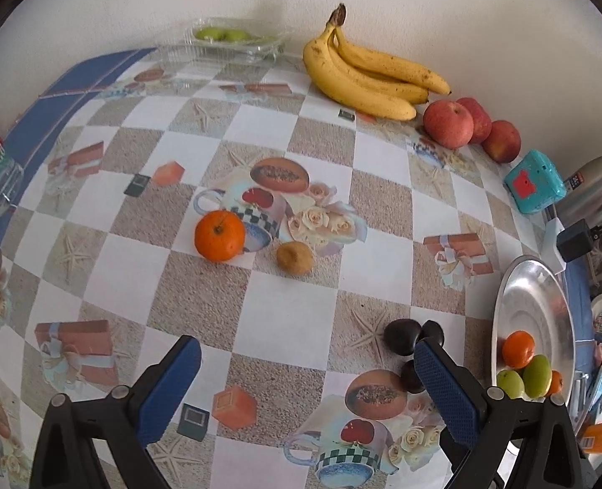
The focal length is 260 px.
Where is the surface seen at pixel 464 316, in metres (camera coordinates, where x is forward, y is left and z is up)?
(0.201, -0.155, -0.066)

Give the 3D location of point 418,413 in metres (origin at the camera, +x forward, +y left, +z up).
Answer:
(0.158, -0.095, -0.133)

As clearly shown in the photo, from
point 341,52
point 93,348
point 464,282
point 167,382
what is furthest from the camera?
point 341,52

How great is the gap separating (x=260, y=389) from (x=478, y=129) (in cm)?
43.9

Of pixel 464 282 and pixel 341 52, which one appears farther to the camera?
pixel 341 52

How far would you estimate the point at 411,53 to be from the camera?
309 mm

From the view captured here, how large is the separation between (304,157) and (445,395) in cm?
22.4

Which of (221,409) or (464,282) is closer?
(221,409)

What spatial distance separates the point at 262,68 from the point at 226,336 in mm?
360

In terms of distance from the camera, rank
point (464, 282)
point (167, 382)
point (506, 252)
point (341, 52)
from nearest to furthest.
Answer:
point (167, 382) → point (464, 282) → point (506, 252) → point (341, 52)

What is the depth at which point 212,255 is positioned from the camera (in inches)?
6.55

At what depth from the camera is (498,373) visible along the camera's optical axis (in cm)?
18.0

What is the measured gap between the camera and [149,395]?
0.199 ft

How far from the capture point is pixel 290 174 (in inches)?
9.00

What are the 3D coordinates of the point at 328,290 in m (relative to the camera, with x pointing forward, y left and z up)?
(0.190, -0.020, -0.034)

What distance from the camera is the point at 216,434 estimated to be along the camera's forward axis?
5.11 inches

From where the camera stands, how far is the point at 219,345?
0.521ft

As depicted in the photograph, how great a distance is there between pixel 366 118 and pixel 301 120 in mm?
92

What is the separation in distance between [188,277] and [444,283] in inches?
8.61

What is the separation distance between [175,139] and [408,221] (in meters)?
0.25

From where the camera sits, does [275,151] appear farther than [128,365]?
Yes

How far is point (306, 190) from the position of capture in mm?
224

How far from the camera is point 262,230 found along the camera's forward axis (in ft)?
0.66
